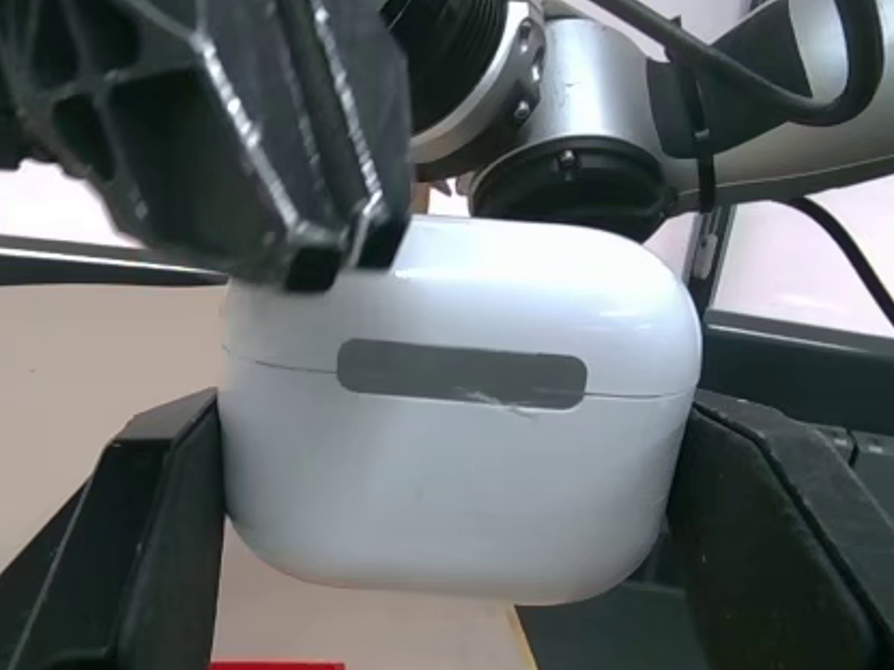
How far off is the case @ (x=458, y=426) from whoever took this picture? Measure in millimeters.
85
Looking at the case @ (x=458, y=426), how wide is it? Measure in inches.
1.9
